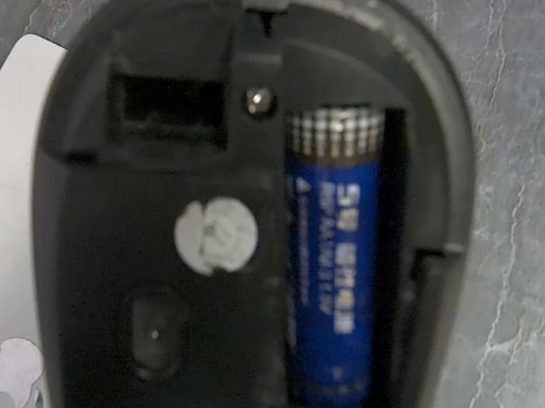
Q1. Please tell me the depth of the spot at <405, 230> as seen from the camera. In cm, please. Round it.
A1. 7 cm

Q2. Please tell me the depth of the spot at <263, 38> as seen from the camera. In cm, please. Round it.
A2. 6 cm

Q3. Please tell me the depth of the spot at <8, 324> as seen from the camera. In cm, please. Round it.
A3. 27 cm

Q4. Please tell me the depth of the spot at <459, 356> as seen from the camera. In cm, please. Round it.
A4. 24 cm

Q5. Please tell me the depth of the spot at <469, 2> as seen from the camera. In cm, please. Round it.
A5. 27 cm

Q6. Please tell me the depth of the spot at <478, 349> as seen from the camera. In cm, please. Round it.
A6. 24 cm

